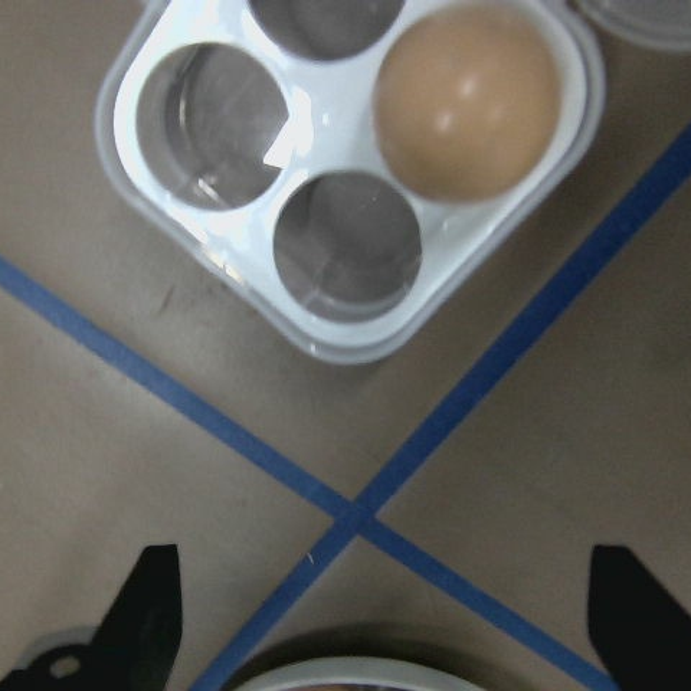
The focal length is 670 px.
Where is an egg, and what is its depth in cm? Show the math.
Position in the image: (465, 101)
Edge pixels: (373, 103), (562, 103)
Span in pixels = 562 - 373 = 189 px
Physical span ~ 4.1 cm
Distance = focal length * physical span / span in pixels = 670 * 4.1 / 189 = 14.5 cm
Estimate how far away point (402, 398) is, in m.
0.231
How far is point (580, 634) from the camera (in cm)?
25.6
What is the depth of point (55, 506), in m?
0.271
